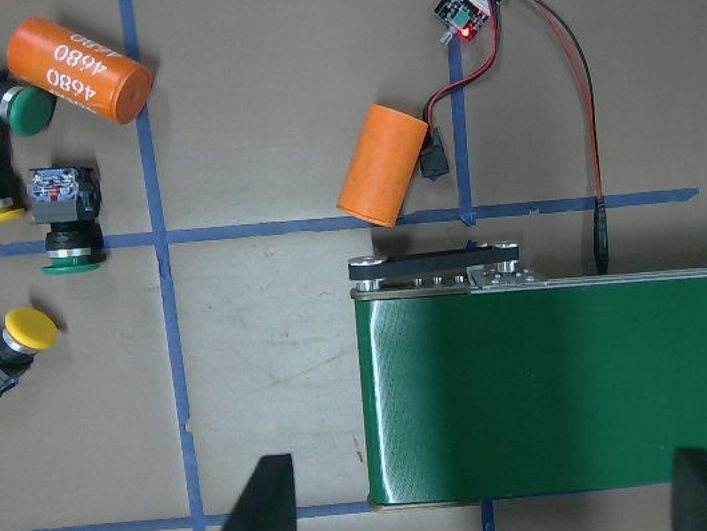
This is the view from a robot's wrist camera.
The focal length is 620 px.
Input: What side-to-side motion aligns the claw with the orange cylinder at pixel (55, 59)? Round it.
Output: left: 27 cm
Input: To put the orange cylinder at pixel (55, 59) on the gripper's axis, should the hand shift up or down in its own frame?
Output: up
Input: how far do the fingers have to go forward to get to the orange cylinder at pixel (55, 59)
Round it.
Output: roughly 27 cm
